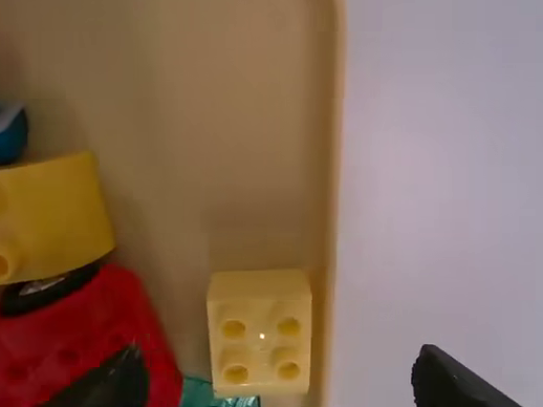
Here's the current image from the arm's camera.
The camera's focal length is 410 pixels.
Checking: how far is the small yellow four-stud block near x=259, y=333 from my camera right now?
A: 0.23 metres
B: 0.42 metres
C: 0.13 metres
C: 0.13 metres
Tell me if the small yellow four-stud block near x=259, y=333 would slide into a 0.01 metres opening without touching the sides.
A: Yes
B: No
B: No
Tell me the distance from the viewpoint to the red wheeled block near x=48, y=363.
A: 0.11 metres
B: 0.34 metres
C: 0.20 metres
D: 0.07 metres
A: 0.11 metres
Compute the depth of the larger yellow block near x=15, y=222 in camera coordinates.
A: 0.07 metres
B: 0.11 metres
B: 0.11 metres
